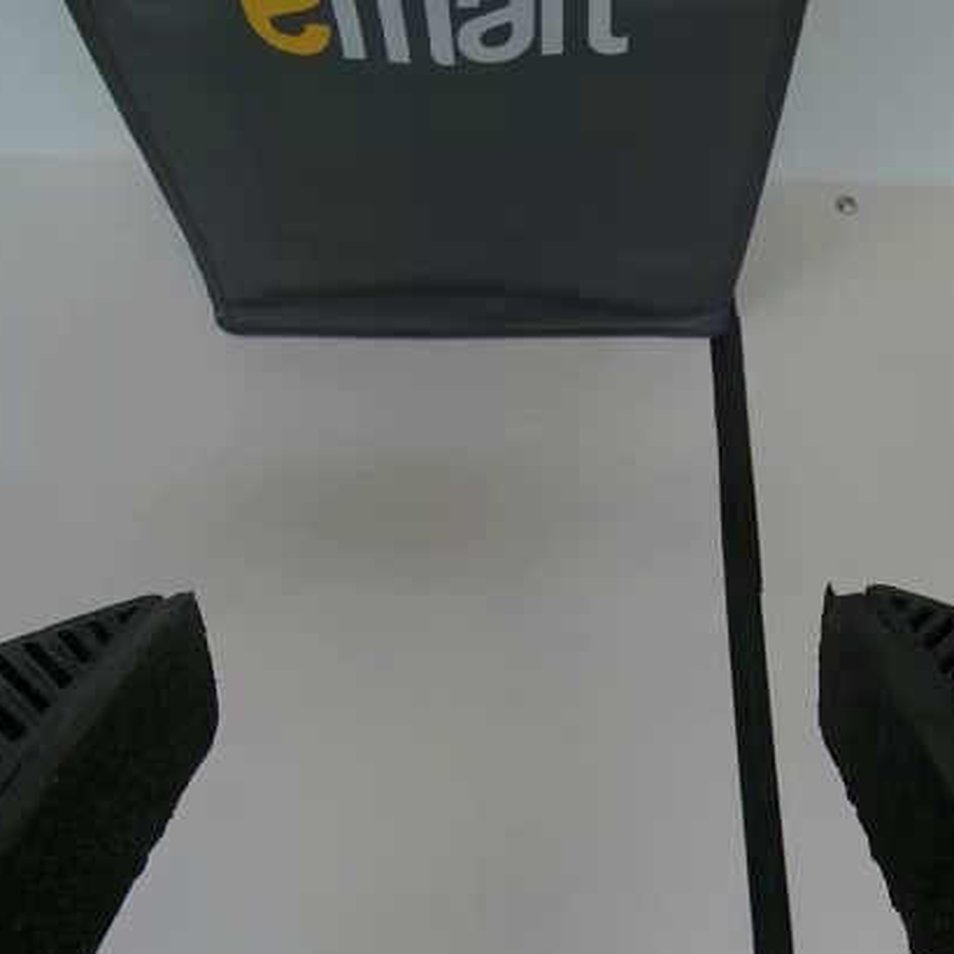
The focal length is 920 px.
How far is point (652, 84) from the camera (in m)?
0.38
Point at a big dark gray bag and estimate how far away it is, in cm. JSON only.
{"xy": [375, 164], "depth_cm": 41.5}
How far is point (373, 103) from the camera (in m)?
0.38
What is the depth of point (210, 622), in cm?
45.1
